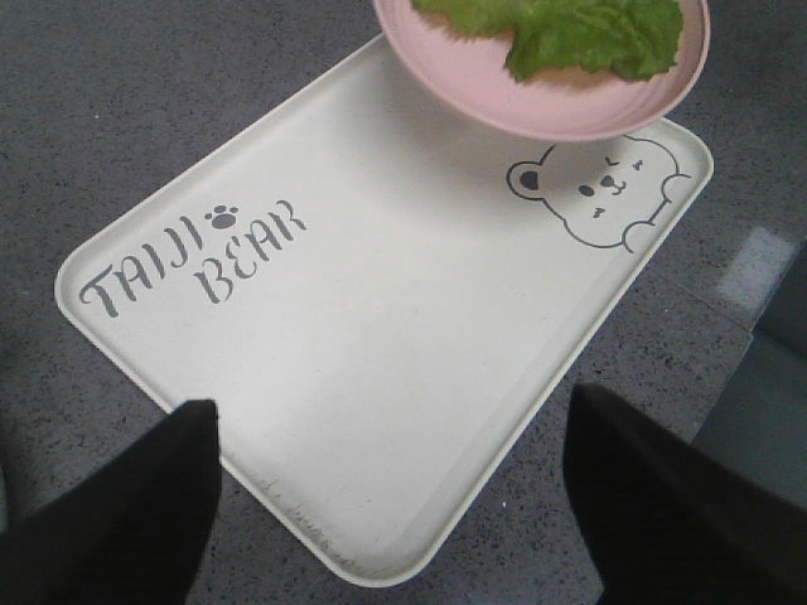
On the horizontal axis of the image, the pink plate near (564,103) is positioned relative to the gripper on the right.
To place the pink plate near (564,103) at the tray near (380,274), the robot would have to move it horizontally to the left in the image.
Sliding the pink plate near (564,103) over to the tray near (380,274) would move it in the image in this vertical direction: down.
